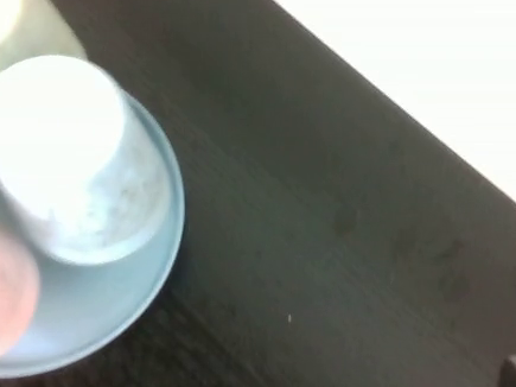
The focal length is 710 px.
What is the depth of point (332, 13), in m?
0.474
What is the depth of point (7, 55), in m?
0.326
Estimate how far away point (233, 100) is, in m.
0.457
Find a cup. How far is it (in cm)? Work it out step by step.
Pixel: (77, 166)
Endpoints: (6, 198), (138, 120)
Span in pixels = √((138 − 6)² + (198 − 120)²) = 153 px
Physical span ≈ 7.0 cm
Distance = focal length × physical span ÷ span in pixels = 710 × 7.0 ÷ 153 = 32.5 cm
